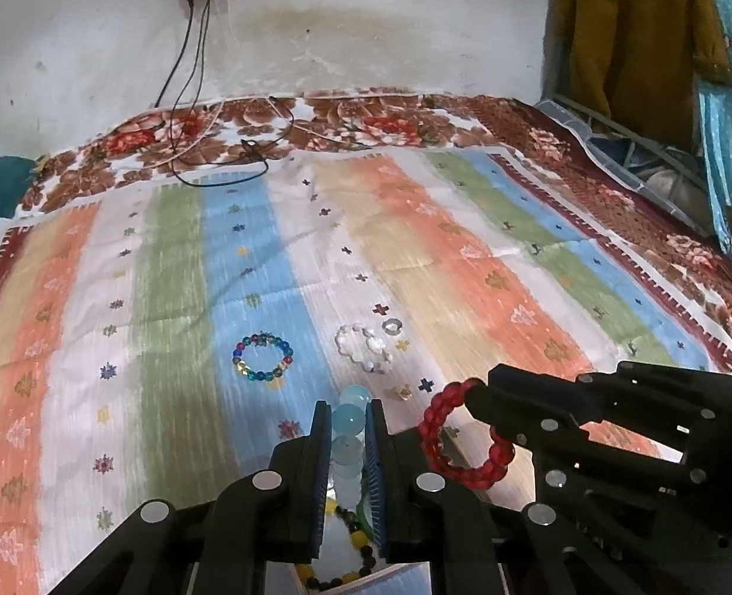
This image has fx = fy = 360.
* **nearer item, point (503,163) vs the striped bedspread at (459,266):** the striped bedspread at (459,266)
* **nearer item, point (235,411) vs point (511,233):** point (235,411)
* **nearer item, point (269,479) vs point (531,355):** point (269,479)
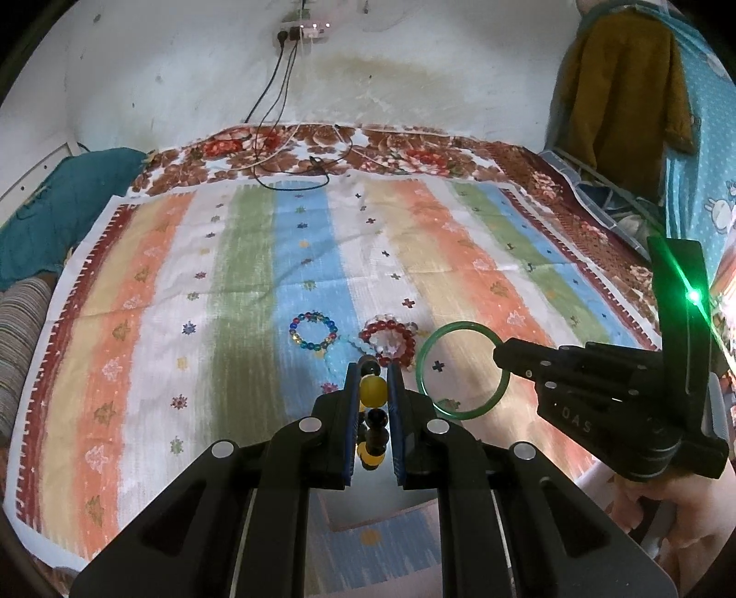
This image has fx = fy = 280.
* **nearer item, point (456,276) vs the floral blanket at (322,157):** point (456,276)
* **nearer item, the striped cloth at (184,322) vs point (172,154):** the striped cloth at (184,322)
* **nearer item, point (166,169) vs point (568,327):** point (568,327)
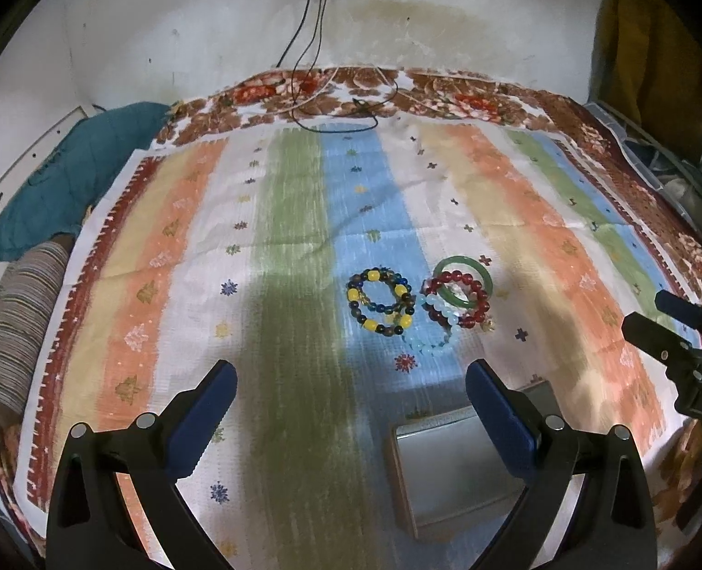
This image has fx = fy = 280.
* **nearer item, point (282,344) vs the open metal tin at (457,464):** the open metal tin at (457,464)
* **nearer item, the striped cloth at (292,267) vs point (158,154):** the striped cloth at (292,267)
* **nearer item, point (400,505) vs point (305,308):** point (400,505)
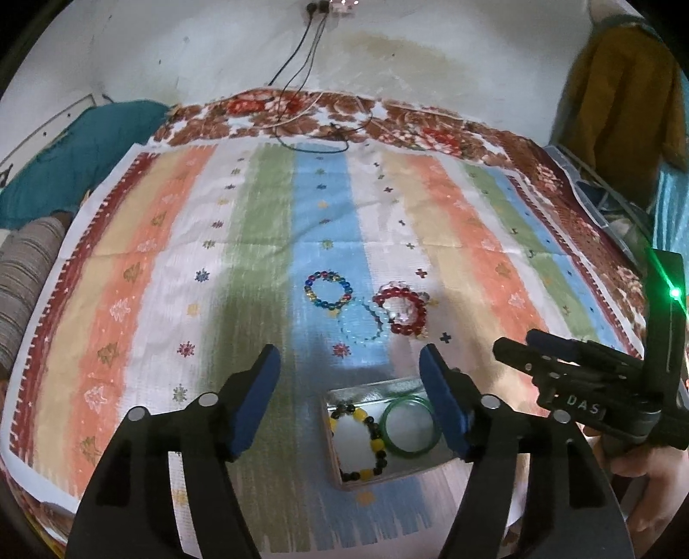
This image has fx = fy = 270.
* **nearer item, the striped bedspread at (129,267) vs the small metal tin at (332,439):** the small metal tin
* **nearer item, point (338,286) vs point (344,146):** point (338,286)
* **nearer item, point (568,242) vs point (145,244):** point (145,244)
